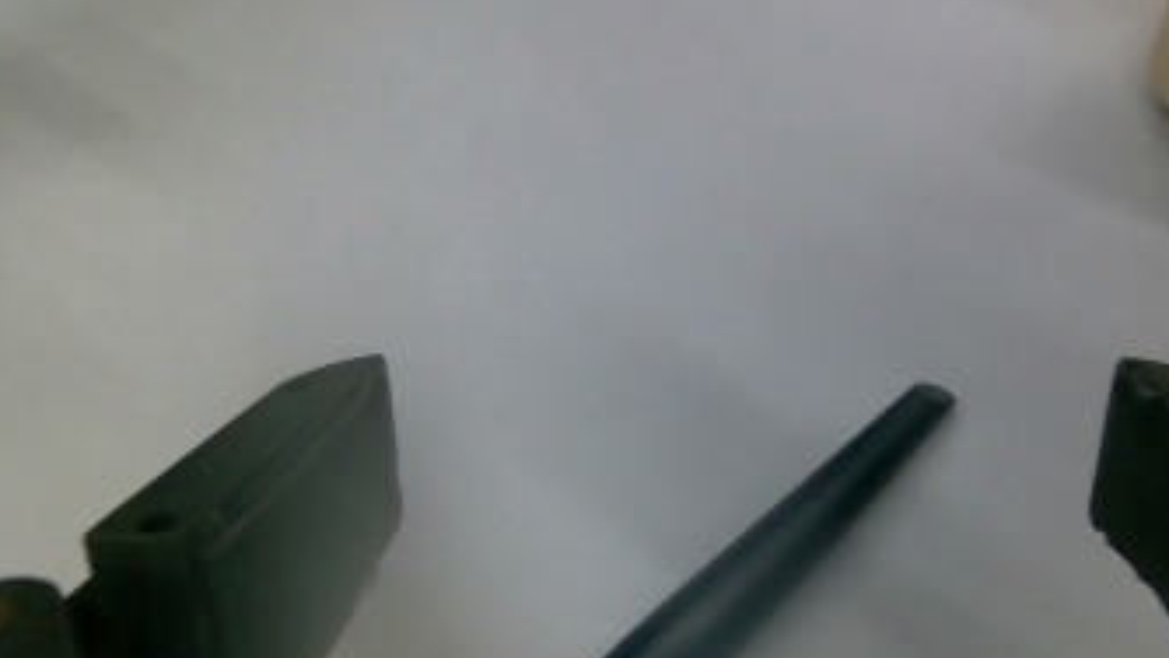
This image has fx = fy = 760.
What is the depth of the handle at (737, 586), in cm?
14.2
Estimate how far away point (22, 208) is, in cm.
25.0
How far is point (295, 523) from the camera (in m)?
0.070
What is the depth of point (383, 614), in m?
0.160
